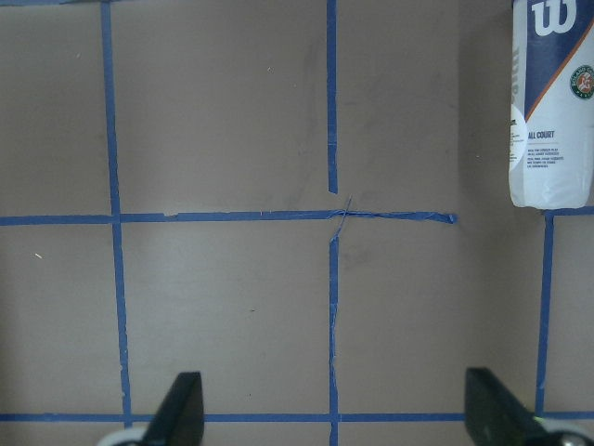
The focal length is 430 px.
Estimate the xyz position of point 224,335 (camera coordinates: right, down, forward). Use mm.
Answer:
(-87, 131, 506)

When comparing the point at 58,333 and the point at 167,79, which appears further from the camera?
the point at 58,333

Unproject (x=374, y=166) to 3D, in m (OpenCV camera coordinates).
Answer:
(0.084, -0.064, 0.477)

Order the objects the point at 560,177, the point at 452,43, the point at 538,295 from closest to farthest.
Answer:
the point at 560,177 → the point at 452,43 → the point at 538,295

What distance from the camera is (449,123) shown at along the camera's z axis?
1.542ft

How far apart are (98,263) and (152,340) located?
0.110 metres

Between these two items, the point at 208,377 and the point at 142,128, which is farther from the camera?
the point at 208,377

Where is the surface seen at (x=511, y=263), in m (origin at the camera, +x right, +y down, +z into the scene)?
(0.241, 0.044, 0.487)

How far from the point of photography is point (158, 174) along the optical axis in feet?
1.589

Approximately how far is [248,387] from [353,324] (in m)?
0.147

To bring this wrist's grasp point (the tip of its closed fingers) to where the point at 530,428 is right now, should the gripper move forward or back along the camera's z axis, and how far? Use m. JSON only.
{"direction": "back", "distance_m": 0.051}

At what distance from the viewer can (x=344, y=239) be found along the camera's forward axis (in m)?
0.488

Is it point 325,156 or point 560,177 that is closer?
point 560,177

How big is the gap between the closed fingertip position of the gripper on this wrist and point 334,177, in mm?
339

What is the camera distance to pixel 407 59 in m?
0.462

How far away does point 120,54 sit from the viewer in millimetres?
469

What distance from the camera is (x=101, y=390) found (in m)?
0.519

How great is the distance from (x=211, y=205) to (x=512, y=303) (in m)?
0.361

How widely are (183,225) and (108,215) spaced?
8.7 centimetres

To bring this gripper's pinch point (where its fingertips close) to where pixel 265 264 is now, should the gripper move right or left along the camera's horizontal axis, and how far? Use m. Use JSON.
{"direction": "left", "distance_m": 0.049}

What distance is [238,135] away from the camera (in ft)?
1.564

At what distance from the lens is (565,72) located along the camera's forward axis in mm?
397

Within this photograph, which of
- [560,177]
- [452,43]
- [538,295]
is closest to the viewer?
[560,177]

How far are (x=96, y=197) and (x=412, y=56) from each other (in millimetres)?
383

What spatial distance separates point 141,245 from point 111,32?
0.236 metres

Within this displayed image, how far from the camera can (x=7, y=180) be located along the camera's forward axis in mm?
489

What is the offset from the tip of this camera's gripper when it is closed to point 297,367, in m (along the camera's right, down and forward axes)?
(-0.013, 0.111, 0.348)
